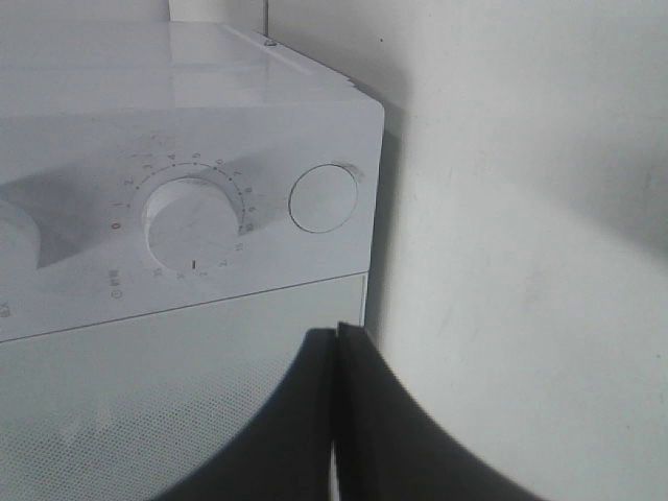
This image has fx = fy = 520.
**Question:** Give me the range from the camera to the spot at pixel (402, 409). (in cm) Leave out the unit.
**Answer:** 8.2

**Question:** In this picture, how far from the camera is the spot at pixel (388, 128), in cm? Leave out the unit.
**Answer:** 27.2

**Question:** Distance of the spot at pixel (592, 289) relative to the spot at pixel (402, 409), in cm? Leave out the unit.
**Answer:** 11.2

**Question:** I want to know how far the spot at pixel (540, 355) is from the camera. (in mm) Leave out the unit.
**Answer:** 192

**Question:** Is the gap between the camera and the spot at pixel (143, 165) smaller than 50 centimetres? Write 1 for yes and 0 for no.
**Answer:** 1

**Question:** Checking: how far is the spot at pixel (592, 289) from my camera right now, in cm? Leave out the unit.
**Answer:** 16.7

